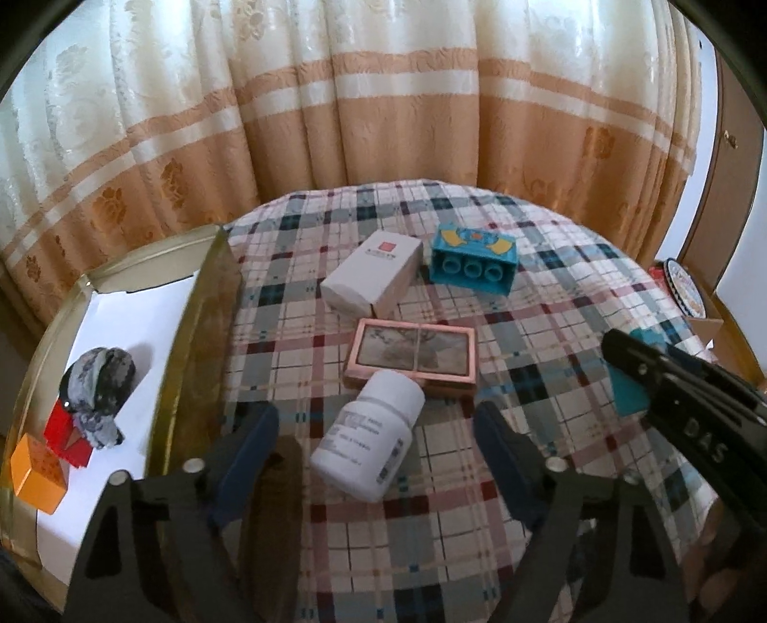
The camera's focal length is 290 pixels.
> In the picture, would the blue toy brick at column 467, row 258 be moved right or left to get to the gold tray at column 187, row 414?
Left.
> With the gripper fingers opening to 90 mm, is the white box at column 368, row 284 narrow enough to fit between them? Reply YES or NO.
YES.
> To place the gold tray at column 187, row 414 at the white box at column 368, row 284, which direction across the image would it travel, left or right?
Right.
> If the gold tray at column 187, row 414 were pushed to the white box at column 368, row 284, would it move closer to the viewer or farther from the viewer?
Farther.
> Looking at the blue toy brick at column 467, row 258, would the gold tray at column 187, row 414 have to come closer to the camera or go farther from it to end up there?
Farther.
